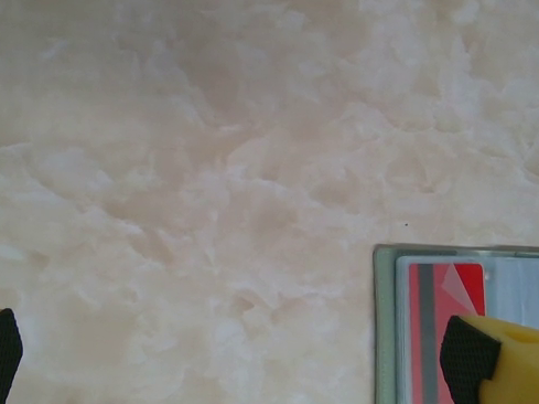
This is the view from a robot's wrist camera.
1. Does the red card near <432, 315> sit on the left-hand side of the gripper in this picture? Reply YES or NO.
NO
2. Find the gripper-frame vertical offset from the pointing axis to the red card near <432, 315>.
12.4 centimeters down
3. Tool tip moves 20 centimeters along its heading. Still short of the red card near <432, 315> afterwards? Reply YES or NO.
NO
